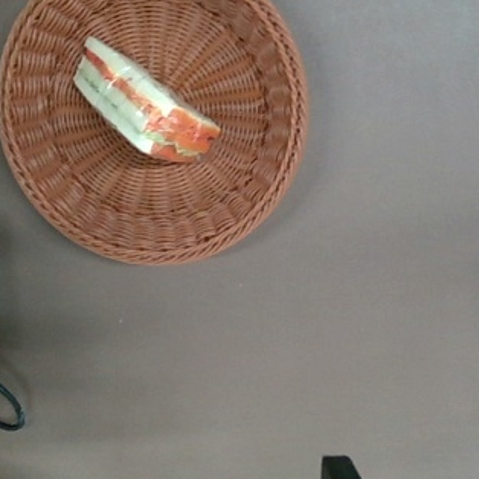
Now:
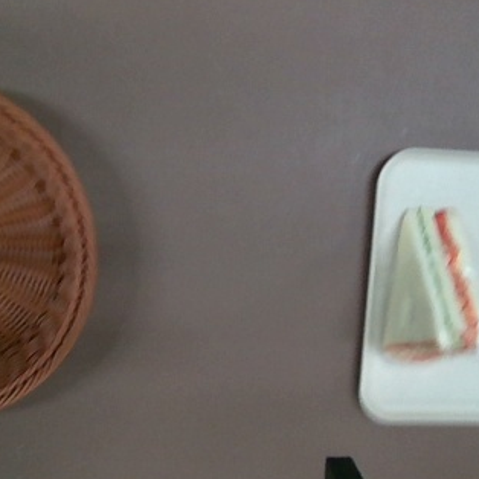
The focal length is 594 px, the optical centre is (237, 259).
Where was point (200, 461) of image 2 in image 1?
[397, 280]
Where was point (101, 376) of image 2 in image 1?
[305, 213]
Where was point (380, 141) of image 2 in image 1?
out of view
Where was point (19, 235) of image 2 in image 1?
[225, 92]
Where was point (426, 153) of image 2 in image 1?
out of view
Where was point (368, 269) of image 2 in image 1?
out of view
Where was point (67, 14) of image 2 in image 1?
out of view
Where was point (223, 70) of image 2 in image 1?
out of view
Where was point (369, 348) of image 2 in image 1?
out of view
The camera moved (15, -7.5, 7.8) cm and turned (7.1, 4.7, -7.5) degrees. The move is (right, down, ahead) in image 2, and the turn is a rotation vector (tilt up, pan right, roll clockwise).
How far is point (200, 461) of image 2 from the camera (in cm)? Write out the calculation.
Match in image 1: (397, 280)
Lens distortion: small
Corrected for the turn = (397, 280) rotated by (-7.1, -4.7, 7.5) degrees = (339, 371)
Parallax in x = 339 − 200 = 139 px
Pixels from centre = 339 − 237 = 102 px
Depth = (focal length × move right − pixels from centre × move ahead) ÷ parallax = (594 × 15 − 102 × 7.8) ÷ 139 = (8910 − 795.6) ÷ 139 = 8114.4 ÷ 139 = 58.4 cm
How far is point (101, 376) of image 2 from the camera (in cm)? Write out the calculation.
Match in image 1: (305, 213)
Lens distortion: small
Corrected for the turn = (305, 213) rotated by (-7.1, -4.7, 7.5) degrees = (257, 293)
Parallax in x = 257 − 101 = 156 px
Pixels from centre = 257 − 237 = 20 px
Depth = (focal length × move right − pixels from centre × move ahead) ÷ parallax = (594 × 15 − 20 × 7.8) ÷ 156 = (8910 − 156) ÷ 156 = 8754 ÷ 156 = 56.1 cm
